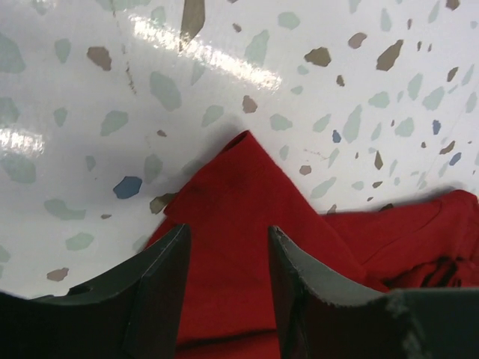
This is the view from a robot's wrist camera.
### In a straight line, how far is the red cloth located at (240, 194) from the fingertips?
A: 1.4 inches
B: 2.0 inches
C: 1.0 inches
A

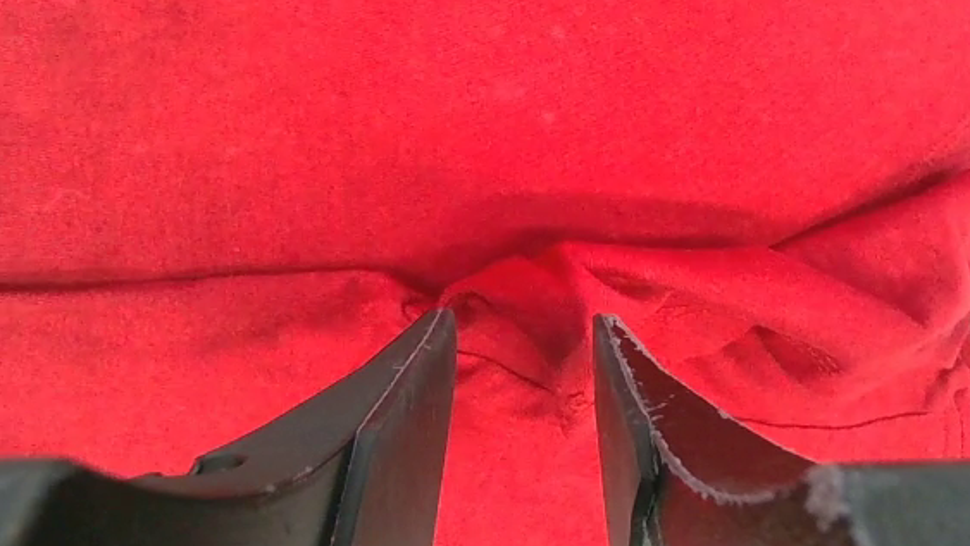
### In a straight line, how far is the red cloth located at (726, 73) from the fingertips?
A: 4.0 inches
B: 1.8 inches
A

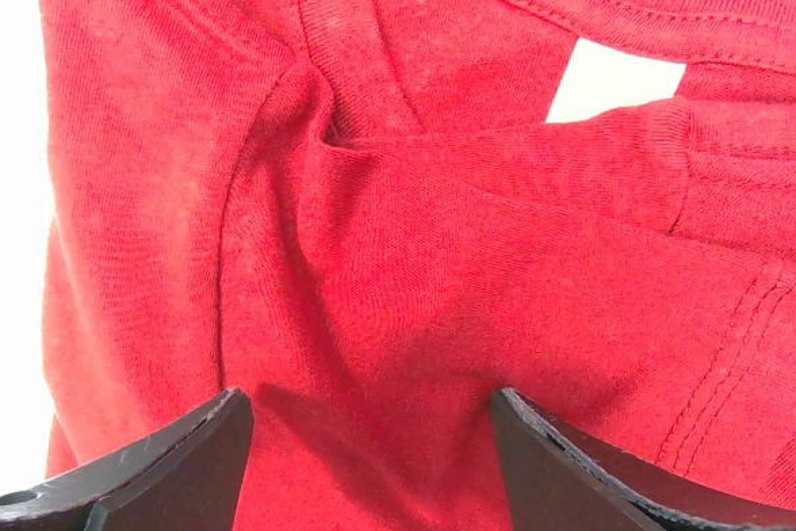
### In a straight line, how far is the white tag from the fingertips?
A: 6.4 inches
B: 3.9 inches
B

